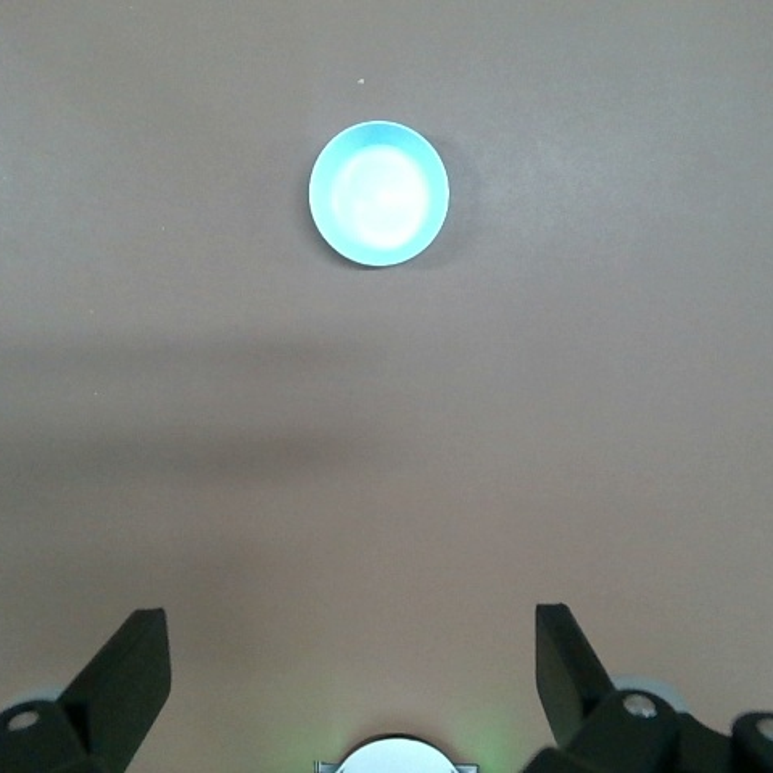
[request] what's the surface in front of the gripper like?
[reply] plain, smooth and greyish-brown
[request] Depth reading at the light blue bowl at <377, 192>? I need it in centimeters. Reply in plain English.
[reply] In camera coordinates, the light blue bowl at <377, 192> has a depth of 57.2 centimetres.
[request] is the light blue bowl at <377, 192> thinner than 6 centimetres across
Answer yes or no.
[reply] no
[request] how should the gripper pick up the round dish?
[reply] gently pinch it by the rim and keep it level
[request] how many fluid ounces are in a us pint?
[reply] there are 16 us fluid ounces in a us pint.
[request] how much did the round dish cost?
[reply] can't tell from a photo
